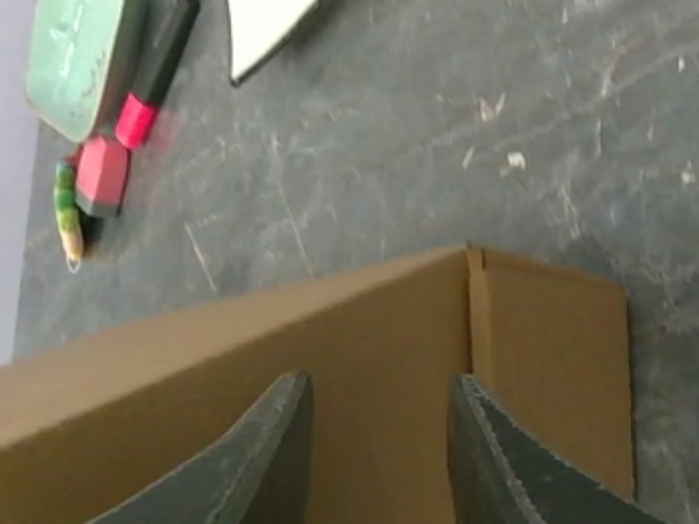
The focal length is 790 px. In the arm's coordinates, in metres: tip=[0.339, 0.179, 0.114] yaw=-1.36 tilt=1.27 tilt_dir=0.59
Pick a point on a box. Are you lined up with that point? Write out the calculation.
Box: at (13, 454)
Where the gripper would land if it went straight down: (666, 409)
Gap right in the image ≈ -0.005 m
Gap up in the image ≈ -0.012 m
Image right, in the arm's axes = (cos(yaw), sin(yaw)) = (cos(-1.36), sin(-1.36)) = (0.209, -0.978)
Image up, in the arm's axes = (-sin(yaw), cos(yaw)) = (0.978, 0.209)
Move = gap right · image right + gap up · image up = -0.005 · (0.209, -0.978) + (-0.012) · (0.978, 0.209) = (-0.013, 0.002) m
New position = tip + move = (0.339, 0.179) + (-0.013, 0.002) = (0.326, 0.181) m
Length of the move = √((-0.013)² + 0.002²) = 0.013 m
Lined up (within 0.02 m)? 0.013 < 0.02, so yes
